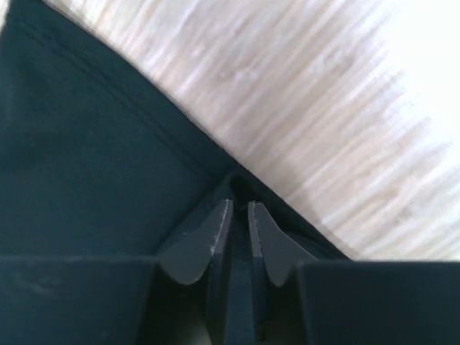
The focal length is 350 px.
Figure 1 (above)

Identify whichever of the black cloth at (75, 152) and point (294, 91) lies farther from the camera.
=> That's the black cloth at (75, 152).
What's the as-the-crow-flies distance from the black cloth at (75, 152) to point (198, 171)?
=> Somewhere around 7.8 cm.
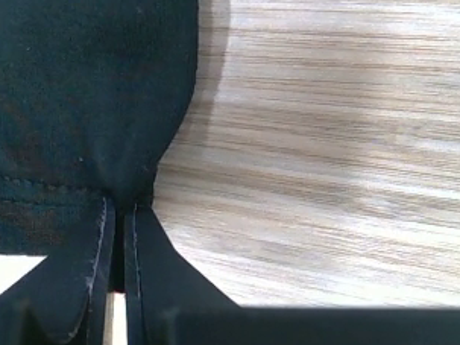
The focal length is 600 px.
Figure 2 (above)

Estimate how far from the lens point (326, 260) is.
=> Looks like 14.4 cm.
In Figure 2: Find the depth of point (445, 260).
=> Around 13.5 cm.
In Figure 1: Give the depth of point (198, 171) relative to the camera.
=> Estimated at 19.0 cm.
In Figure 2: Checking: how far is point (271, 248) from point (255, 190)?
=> About 1.5 cm, straight-line.
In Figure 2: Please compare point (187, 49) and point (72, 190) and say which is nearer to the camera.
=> Point (187, 49) is the nearer one.
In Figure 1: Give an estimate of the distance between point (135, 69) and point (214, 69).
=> Roughly 4.4 cm in a straight line.
